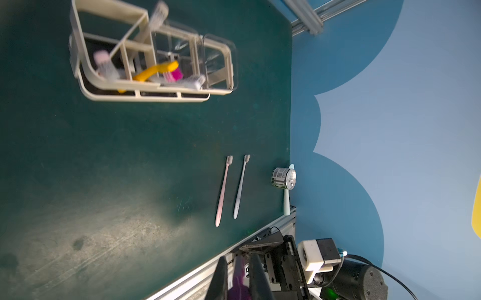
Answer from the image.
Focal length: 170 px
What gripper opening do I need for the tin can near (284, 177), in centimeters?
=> 9.1 cm
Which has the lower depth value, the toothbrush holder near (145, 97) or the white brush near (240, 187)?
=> the toothbrush holder
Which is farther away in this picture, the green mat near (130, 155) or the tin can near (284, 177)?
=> the tin can
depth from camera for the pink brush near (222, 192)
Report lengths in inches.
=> 18.2 in
